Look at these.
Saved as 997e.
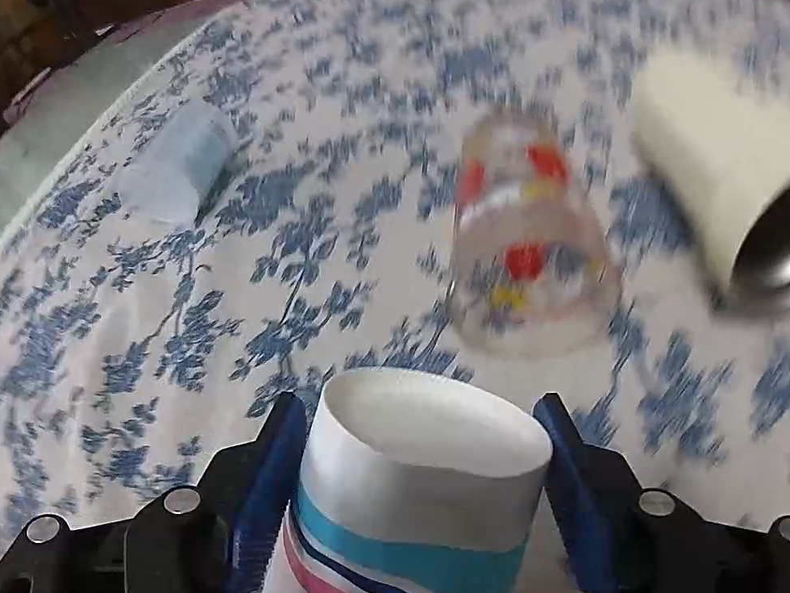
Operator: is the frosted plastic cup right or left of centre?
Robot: right
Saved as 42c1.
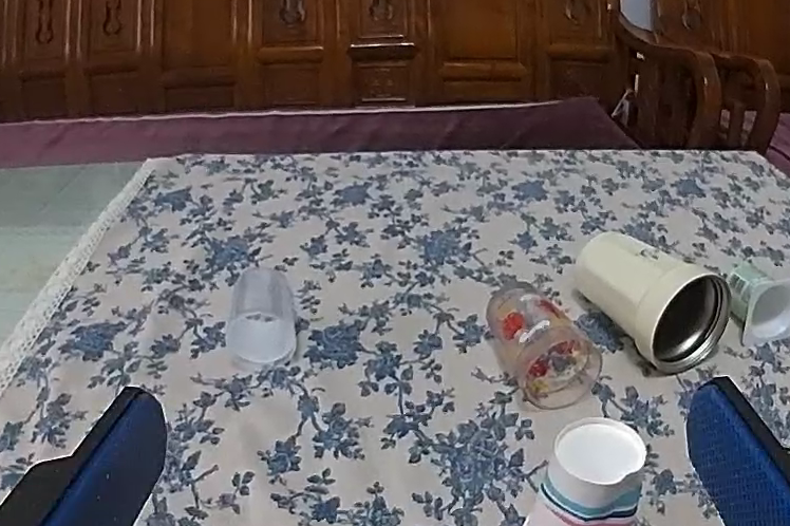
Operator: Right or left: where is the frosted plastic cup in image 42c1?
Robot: left
